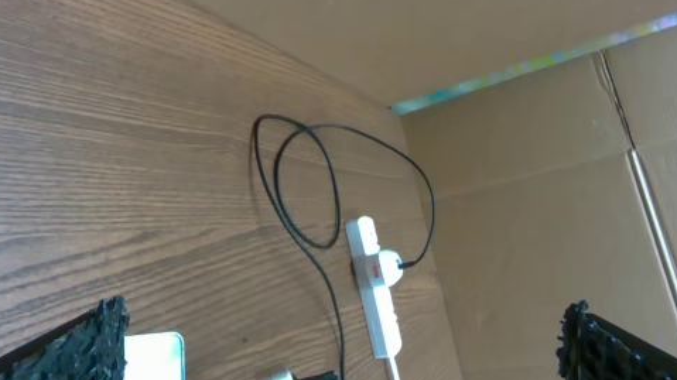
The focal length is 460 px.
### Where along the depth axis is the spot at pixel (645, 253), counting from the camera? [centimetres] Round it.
87 cm

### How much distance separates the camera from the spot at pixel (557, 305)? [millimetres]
931 mm

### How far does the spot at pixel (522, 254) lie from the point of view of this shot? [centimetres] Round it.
96 cm

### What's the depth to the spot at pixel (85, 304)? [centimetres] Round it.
33 cm

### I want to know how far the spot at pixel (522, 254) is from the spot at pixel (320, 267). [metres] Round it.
0.55 m

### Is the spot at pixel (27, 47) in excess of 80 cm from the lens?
No

